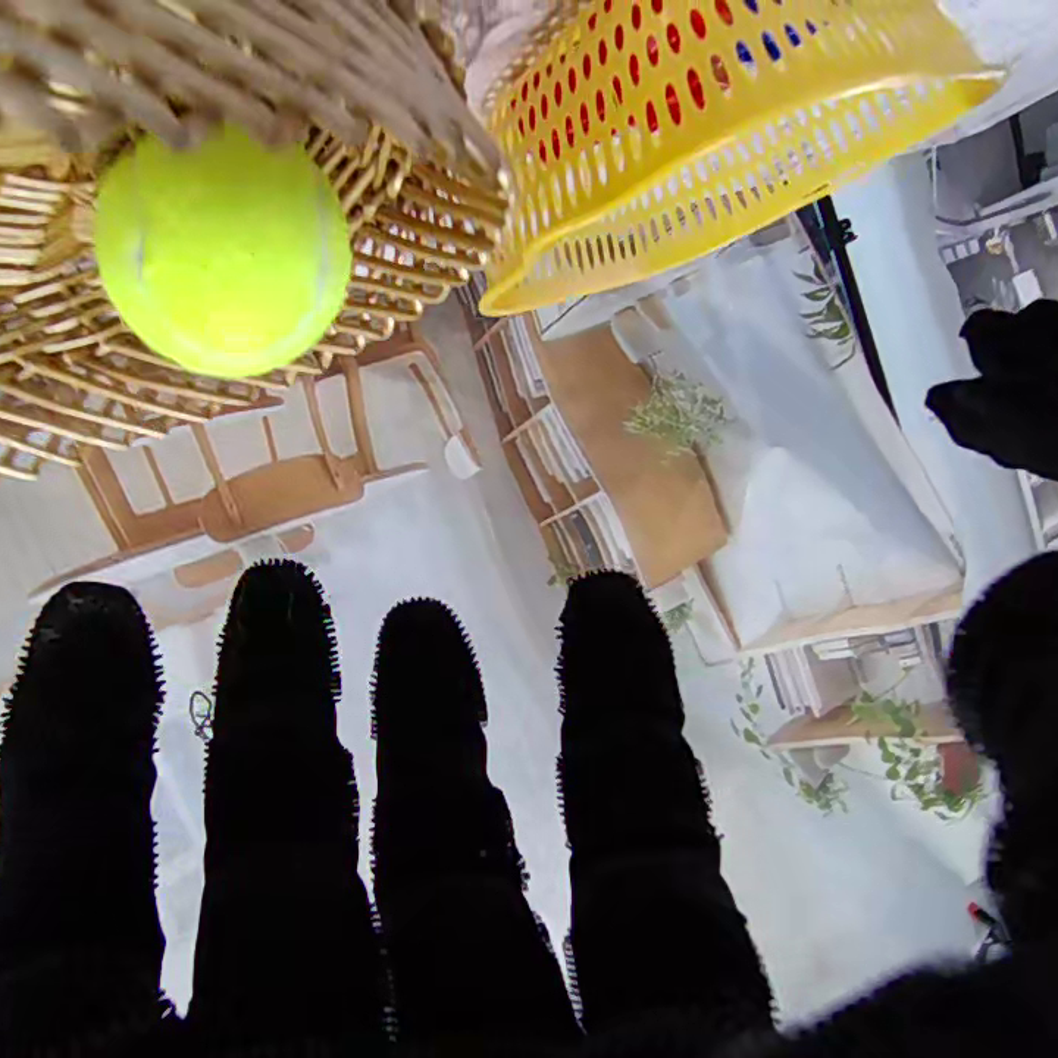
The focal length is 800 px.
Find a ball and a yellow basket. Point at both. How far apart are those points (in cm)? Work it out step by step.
Ball: at (219, 225), depth ≈ 18.5 cm
Yellow basket: at (689, 112), depth ≈ 21.4 cm
Offset in the image plane ≈ 12.4 cm
Depth offset = 21.4 − 18.5 = 2.9 cm
Total distance = √(offset in the image plane² + depth offset²) = √(12.4² + 2.9²) = 12.7 cm
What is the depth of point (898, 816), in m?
1.128
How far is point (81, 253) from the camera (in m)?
0.257
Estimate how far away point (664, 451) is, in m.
1.070
